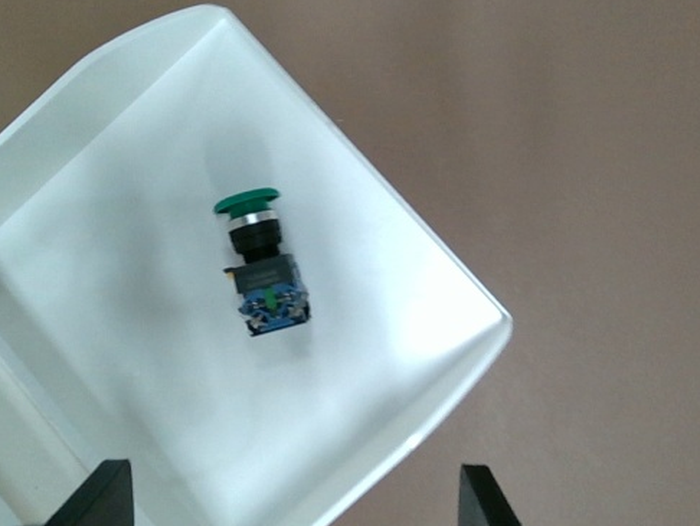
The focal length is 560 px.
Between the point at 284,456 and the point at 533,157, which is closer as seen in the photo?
the point at 284,456

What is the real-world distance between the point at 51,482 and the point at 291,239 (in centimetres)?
18.1

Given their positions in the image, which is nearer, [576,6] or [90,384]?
[90,384]

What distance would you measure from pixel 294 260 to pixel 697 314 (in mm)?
282

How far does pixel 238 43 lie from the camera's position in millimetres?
347

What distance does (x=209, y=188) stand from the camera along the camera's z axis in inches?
13.65

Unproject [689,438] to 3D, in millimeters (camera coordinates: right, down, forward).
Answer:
(235, 122, 386)

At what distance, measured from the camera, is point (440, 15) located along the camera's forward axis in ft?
1.333

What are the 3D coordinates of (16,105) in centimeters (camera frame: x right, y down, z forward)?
(-26.0, -12.3, 42.8)

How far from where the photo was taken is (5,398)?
0.883 ft

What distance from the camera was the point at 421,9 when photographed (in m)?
0.408

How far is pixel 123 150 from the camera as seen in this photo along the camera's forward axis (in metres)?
0.350

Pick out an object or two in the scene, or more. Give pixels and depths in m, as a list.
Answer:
- button (257, 267): 0.307 m
- drawer floor (90, 287): 0.347 m

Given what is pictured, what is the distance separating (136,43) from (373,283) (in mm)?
192

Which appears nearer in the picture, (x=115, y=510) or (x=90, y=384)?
(x=115, y=510)

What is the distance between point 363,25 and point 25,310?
0.993ft

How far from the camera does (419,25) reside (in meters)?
0.407

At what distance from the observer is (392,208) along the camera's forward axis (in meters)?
0.340
